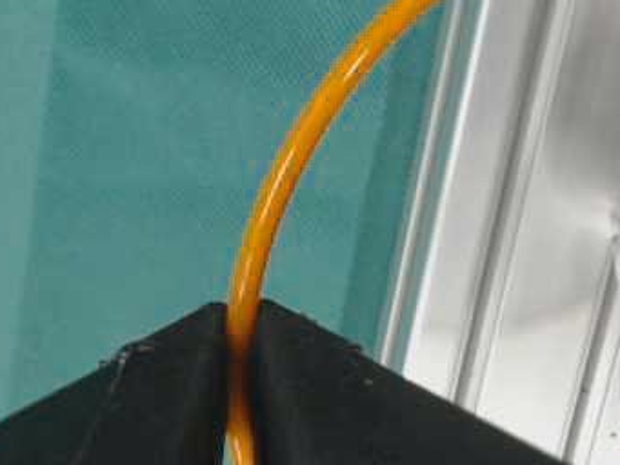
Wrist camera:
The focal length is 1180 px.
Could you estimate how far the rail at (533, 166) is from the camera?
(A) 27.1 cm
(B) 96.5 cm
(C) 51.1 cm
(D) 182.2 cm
A
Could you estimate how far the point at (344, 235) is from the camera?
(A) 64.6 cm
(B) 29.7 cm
B
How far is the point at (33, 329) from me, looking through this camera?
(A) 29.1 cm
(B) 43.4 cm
A
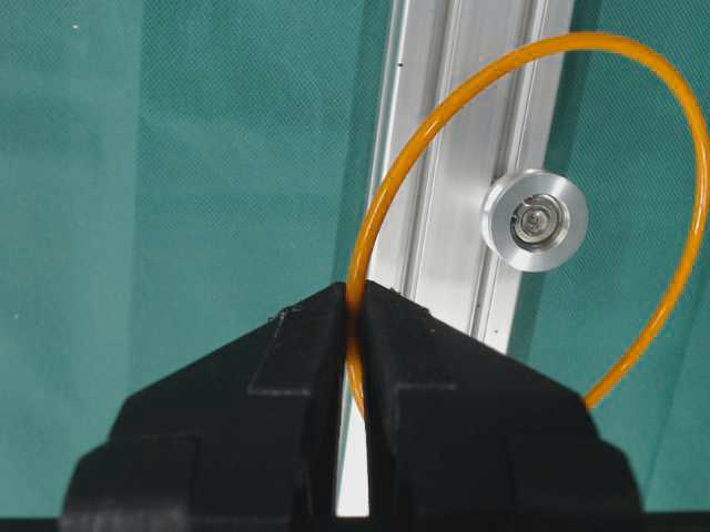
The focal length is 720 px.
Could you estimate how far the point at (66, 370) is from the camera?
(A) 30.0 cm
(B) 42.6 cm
A
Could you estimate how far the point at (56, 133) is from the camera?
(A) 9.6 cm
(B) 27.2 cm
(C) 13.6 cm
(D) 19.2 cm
B
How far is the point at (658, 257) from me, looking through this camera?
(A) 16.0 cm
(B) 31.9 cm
B
